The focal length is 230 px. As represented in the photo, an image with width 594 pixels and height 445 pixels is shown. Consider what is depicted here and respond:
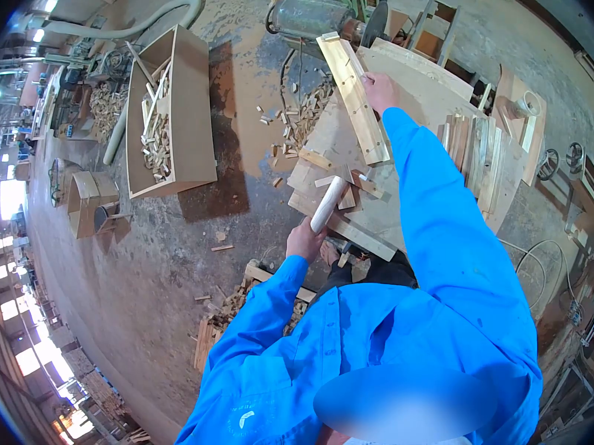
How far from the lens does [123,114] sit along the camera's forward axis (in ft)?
5.855

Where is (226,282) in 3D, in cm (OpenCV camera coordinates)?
(-56.8, 48.6, 174.6)

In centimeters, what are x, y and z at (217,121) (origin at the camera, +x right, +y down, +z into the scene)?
(-63.0, -79.0, 160.2)

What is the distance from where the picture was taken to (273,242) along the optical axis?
5.149ft

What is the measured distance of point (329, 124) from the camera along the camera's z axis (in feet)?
1.879

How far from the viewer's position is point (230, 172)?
1598 millimetres

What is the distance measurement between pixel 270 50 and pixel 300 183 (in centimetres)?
147.7

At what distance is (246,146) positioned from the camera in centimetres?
156.9

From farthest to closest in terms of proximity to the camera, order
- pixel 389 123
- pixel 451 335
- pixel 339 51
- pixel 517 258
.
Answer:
pixel 517 258, pixel 339 51, pixel 389 123, pixel 451 335

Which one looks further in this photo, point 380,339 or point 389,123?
point 389,123

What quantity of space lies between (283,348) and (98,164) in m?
3.578

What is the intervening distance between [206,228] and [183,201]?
0.326m

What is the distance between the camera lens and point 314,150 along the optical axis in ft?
1.941

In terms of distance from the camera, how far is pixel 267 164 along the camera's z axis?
151.2 centimetres

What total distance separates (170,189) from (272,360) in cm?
194.8

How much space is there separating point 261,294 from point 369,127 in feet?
1.586

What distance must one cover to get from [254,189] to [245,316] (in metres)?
1.253

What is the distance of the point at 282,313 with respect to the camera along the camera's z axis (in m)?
0.463

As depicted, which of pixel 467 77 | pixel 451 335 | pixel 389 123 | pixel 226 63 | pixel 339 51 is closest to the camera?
pixel 451 335

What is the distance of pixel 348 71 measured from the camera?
51.7cm

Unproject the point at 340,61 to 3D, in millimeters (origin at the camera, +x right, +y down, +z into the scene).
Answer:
(118, -450, 514)

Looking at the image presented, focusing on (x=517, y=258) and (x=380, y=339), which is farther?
(x=517, y=258)

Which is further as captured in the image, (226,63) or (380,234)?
(226,63)
